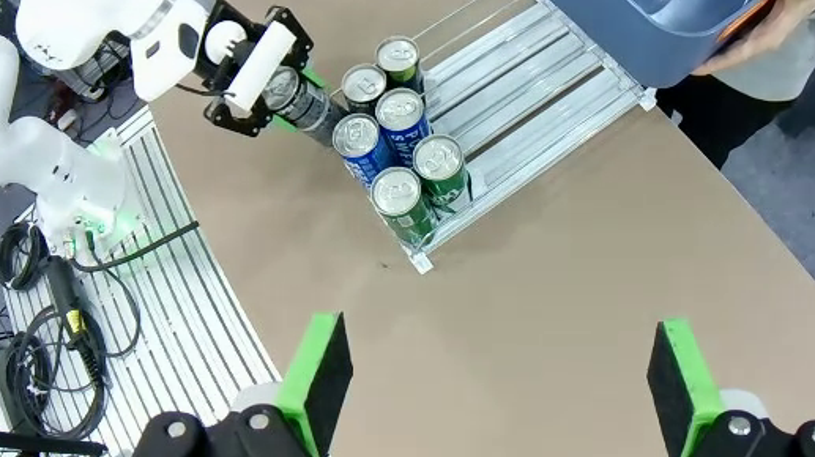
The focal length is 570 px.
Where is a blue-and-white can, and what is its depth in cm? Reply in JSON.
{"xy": [360, 142], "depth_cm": 58.3}
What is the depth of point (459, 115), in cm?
74.2
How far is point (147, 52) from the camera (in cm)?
42.1
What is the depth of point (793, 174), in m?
1.65
